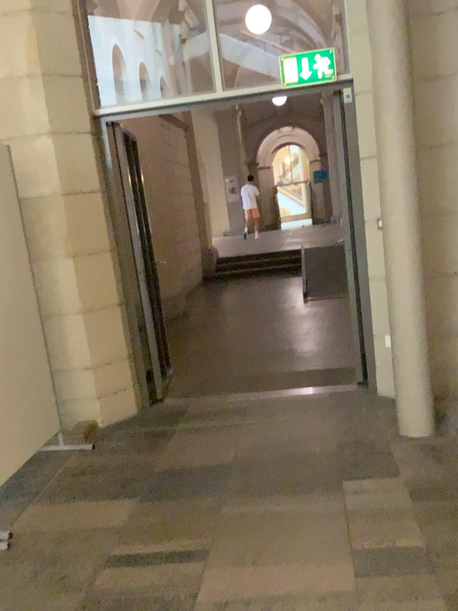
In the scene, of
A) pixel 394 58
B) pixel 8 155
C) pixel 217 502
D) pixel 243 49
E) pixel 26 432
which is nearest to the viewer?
pixel 217 502

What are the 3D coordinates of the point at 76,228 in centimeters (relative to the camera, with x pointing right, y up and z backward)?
(-104, 52, -436)

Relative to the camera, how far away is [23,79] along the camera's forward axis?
416 cm

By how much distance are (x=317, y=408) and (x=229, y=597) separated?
2107 mm

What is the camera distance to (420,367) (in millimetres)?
3668

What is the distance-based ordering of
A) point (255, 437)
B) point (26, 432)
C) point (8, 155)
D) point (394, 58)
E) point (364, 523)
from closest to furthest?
point (364, 523) → point (394, 58) → point (26, 432) → point (255, 437) → point (8, 155)

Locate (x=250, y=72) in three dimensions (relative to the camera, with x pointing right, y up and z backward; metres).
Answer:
(0.14, 1.59, -4.34)

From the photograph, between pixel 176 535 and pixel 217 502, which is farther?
pixel 217 502

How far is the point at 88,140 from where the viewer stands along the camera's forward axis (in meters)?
4.36

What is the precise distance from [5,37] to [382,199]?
2623 mm

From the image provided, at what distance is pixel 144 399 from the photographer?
4.83 m

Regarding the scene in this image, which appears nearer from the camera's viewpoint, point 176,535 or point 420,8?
point 176,535

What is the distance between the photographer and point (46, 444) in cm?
403

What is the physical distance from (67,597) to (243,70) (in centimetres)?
342

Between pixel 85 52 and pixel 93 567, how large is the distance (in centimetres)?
327

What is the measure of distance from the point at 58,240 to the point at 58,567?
2.27m

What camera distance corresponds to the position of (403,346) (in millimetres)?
3628

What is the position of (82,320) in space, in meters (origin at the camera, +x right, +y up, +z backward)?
(-1.01, -0.10, -4.37)

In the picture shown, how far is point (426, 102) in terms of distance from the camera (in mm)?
3978

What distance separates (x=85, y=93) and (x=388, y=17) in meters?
2.06

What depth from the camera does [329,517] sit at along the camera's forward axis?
2.82m

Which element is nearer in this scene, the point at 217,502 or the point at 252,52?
the point at 217,502

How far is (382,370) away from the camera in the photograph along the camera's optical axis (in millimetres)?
4323
